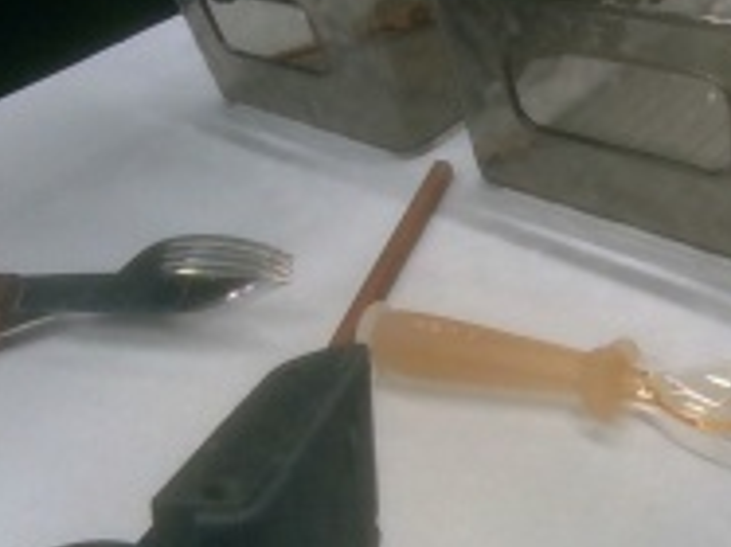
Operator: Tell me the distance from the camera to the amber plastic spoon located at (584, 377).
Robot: 0.223 meters
